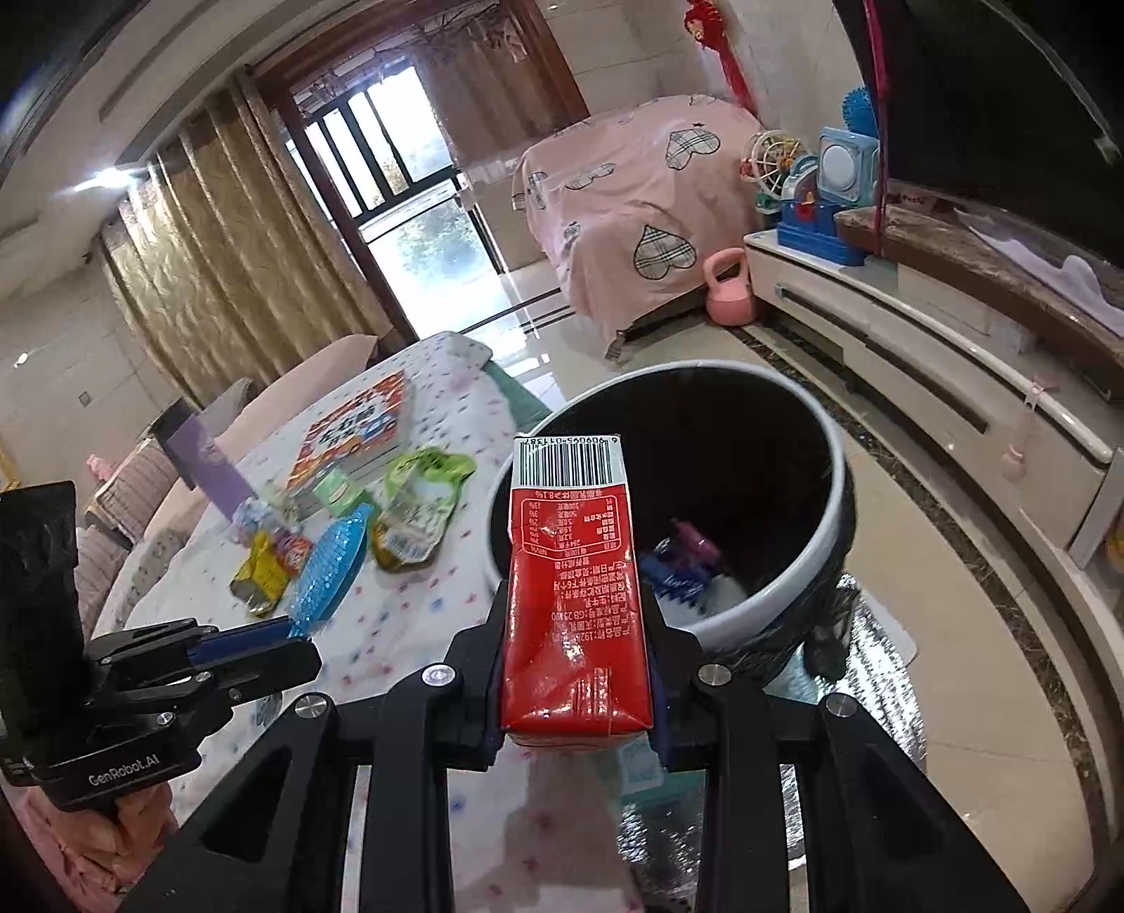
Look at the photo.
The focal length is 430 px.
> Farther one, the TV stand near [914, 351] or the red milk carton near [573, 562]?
the TV stand
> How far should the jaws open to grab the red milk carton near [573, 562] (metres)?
0.031 m
